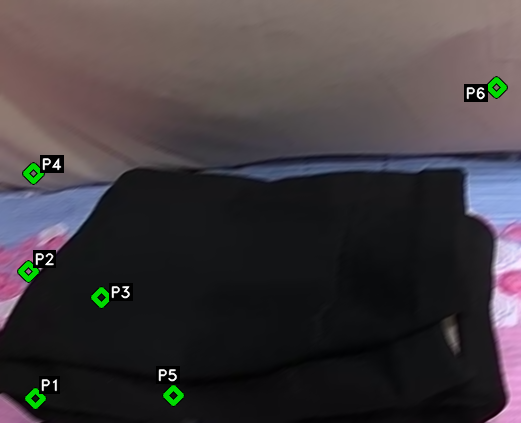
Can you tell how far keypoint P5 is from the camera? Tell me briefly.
Approximately 222 mm.

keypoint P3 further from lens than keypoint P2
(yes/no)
No

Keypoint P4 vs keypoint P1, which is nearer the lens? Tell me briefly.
Keypoint P1 is in front.

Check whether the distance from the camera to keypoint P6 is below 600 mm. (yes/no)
Yes

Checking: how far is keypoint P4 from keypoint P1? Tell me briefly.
That's roughly 367 mm.

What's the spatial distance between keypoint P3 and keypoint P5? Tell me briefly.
They're about 77 mm apart.

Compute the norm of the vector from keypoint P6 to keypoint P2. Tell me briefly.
Just about 431 mm.

